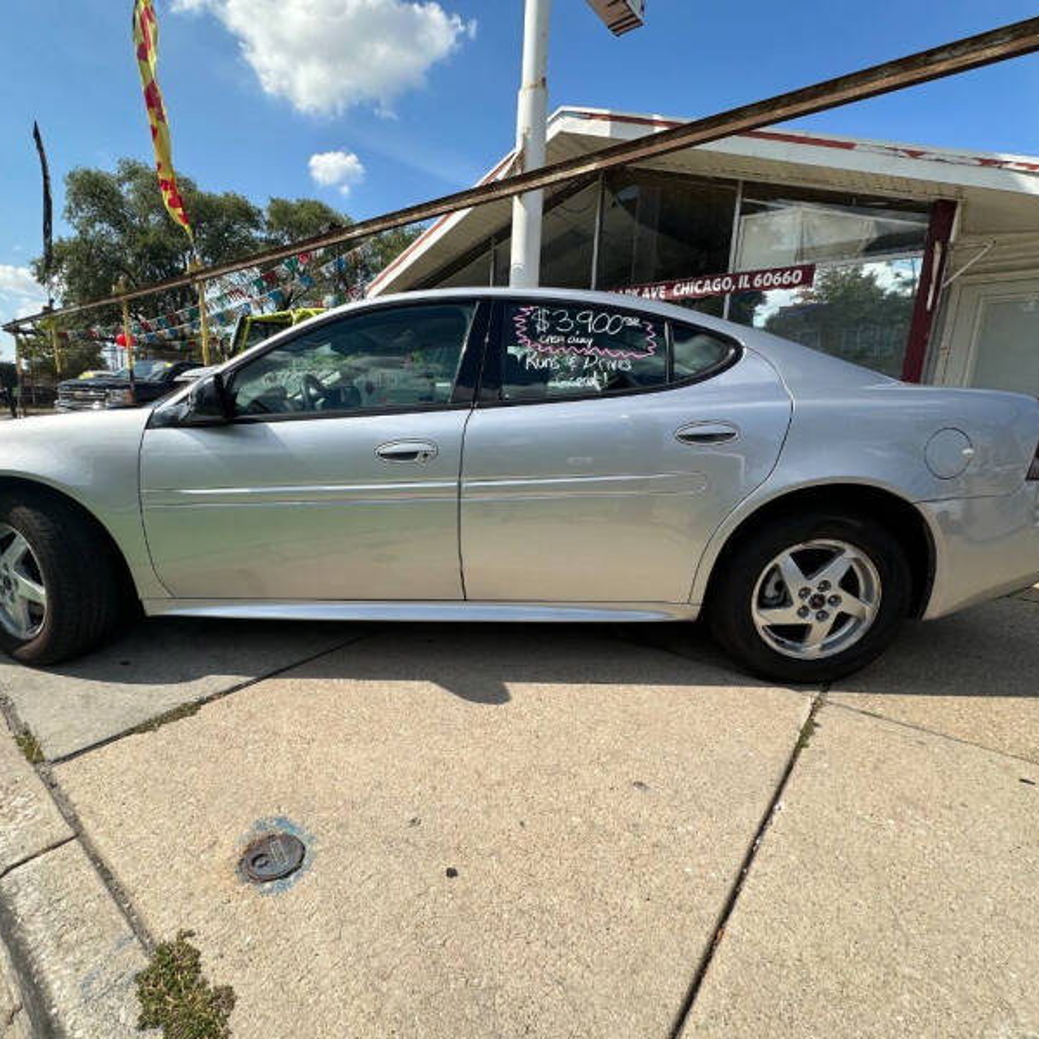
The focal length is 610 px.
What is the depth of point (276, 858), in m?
1.567
